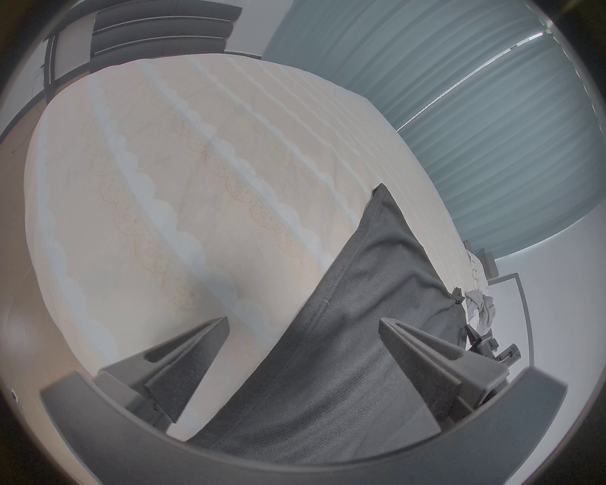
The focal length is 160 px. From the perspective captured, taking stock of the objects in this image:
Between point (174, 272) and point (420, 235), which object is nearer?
point (174, 272)

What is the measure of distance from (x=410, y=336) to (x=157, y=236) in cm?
15.3

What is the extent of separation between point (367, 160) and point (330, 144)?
0.107m

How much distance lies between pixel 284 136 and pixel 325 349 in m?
0.226

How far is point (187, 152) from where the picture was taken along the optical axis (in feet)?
0.345

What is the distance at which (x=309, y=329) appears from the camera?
0.367 feet

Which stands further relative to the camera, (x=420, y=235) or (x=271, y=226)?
(x=420, y=235)

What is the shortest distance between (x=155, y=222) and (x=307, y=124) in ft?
0.799

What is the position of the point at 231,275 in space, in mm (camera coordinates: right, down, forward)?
(-45, 21, 98)

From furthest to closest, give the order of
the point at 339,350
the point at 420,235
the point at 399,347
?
1. the point at 420,235
2. the point at 339,350
3. the point at 399,347

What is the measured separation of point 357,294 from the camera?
148mm

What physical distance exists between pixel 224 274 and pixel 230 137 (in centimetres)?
12.9

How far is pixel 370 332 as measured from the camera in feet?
0.463

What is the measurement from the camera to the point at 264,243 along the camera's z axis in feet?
0.389

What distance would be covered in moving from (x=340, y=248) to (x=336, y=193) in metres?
0.071

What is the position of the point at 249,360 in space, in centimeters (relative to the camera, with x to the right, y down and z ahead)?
(-3.3, 7.3, 8.5)

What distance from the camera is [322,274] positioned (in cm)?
13.8

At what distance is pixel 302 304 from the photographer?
0.119 m

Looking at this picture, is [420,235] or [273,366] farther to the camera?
[420,235]

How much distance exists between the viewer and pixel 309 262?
0.135 meters

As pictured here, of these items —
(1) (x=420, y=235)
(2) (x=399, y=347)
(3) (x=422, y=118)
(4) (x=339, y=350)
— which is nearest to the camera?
(2) (x=399, y=347)

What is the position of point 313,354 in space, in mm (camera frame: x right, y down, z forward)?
(8, 82, 105)

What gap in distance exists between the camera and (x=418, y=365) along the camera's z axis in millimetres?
53
